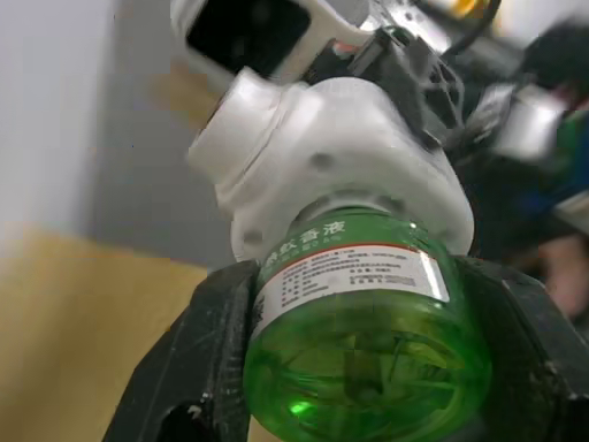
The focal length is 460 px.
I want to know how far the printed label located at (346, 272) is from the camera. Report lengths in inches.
The camera is 2.8 inches from the printed label located at (346, 272).
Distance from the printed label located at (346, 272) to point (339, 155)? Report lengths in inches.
Somewhere around 1.5 inches.
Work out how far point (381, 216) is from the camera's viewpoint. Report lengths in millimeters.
87 millimeters, roughly.
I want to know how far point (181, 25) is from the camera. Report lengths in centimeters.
Roughly 17.0 centimeters from the viewpoint.
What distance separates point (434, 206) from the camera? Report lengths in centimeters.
Point (434, 206) sits about 11.0 centimeters away.
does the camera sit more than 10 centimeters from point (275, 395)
no
